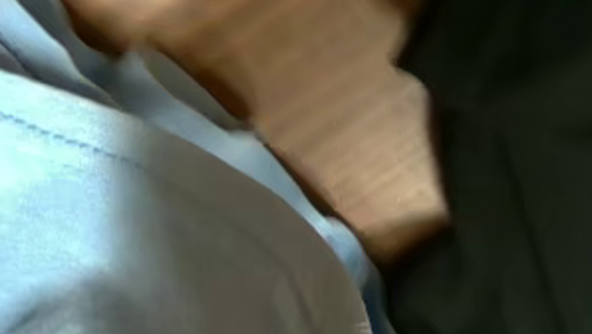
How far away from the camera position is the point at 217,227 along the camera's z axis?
0.144m

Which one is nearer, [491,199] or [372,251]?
[491,199]

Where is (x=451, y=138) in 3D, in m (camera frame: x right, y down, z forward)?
(0.041, -0.007, 0.168)

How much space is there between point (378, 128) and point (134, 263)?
0.074 meters

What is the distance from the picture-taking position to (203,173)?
0.480 feet

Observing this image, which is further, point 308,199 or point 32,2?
point 308,199

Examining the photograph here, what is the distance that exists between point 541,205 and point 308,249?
0.230 ft

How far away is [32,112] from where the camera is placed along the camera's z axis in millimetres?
145

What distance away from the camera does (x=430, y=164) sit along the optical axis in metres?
0.182

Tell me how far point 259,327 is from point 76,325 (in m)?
0.039

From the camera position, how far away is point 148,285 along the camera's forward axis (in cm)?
14.2

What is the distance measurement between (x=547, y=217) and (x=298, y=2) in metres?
0.088

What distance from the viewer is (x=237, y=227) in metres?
0.144

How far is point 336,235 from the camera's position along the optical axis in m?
0.189

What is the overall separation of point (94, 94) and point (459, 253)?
0.357 feet

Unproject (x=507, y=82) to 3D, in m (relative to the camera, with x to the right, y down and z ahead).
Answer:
(0.047, -0.019, 0.141)

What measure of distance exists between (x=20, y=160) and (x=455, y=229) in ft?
0.379

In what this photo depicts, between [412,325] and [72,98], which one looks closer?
[72,98]

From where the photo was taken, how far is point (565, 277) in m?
0.185

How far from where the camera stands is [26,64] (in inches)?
6.11

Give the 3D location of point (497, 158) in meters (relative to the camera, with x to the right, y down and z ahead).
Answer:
(0.053, -0.002, 0.167)

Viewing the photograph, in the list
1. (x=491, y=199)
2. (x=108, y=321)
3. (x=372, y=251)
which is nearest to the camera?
(x=108, y=321)

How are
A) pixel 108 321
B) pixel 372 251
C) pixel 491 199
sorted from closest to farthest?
pixel 108 321 < pixel 491 199 < pixel 372 251
